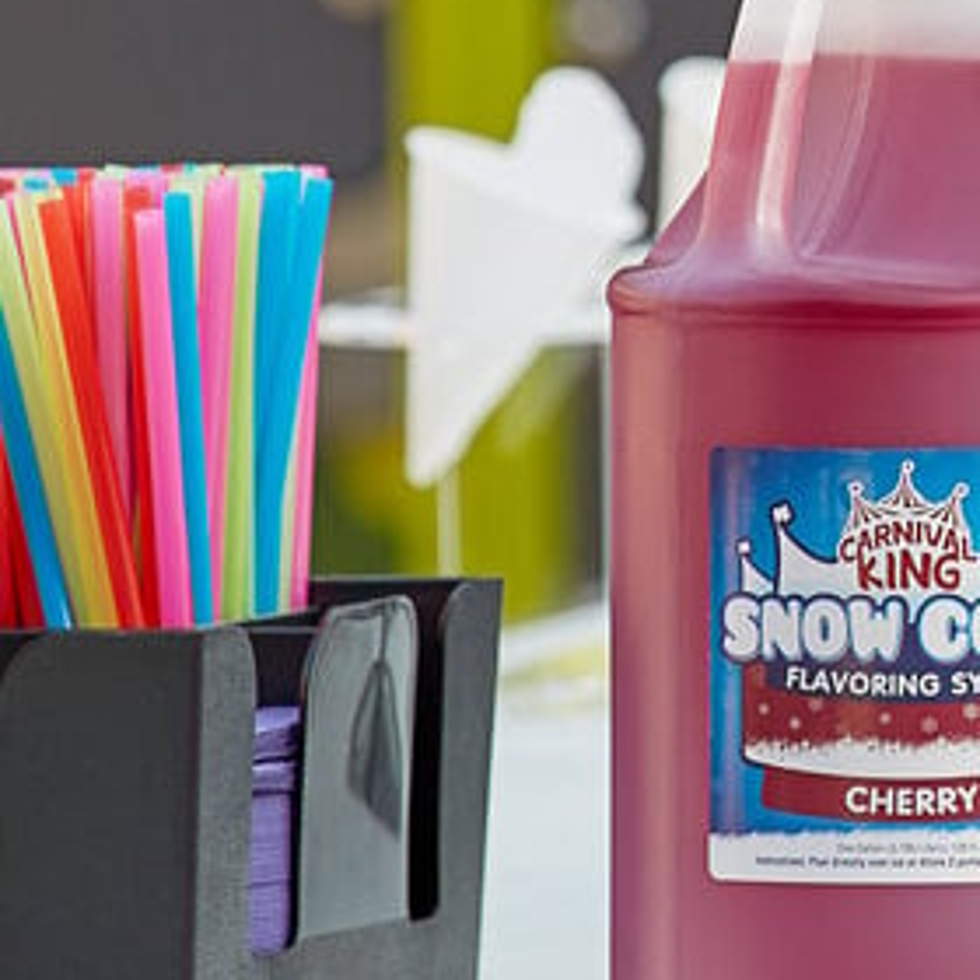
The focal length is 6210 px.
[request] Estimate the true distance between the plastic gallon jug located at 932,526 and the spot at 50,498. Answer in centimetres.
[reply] 23.9
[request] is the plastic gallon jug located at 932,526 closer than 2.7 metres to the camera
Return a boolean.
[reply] true
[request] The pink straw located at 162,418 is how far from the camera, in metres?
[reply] 1.531
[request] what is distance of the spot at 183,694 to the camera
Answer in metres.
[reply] 1.518
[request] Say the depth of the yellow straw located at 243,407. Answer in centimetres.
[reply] 155.2
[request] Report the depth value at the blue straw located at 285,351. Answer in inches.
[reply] 61.7
